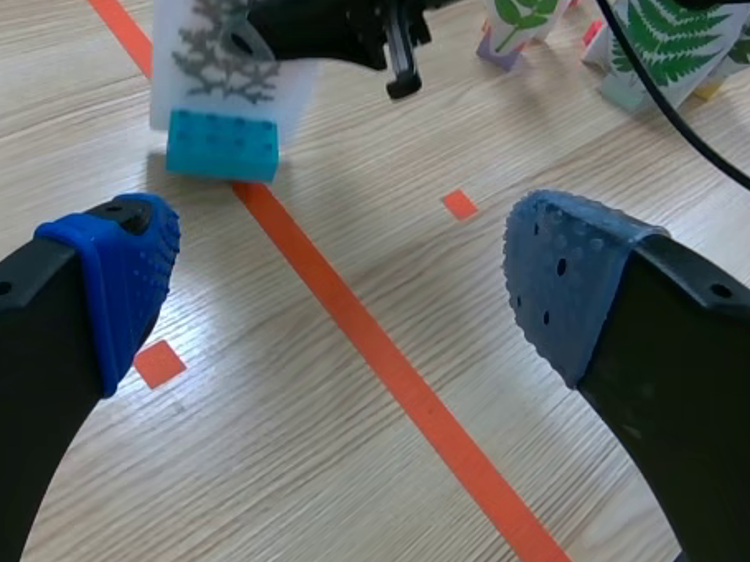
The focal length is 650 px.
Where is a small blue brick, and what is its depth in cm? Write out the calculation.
Position in the image: (210, 145)
Endpoints: (169, 140), (277, 154)
Size in pixels = sqrt((277 - 169)**2 + (154 - 140)**2) = 109 px
True size ~ 6.1 cm
Distance from the camera = focal length * true size / size in pixels = 650 * 6.1 / 109 = 36.4 cm
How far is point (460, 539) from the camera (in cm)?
29.2
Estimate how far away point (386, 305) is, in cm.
36.4
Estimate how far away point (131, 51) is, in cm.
45.5
